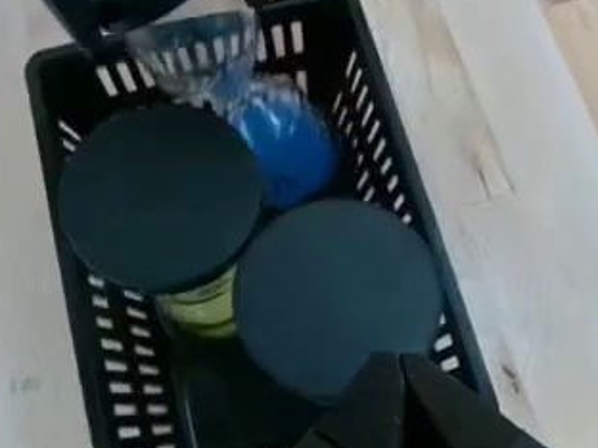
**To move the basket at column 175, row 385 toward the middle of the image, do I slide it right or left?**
right

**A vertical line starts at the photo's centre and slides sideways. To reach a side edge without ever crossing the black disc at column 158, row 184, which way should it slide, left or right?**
right

